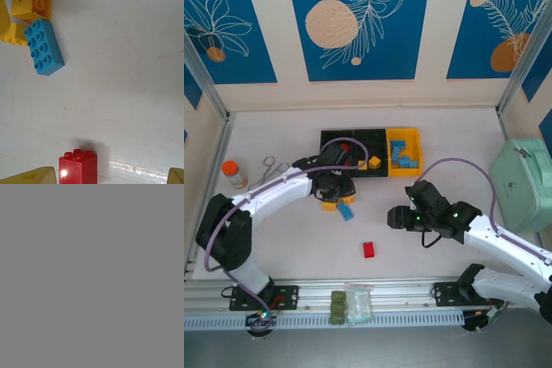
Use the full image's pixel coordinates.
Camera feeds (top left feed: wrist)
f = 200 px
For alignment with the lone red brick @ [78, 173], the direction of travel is left.
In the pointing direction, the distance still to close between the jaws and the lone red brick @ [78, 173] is 85 millimeters.
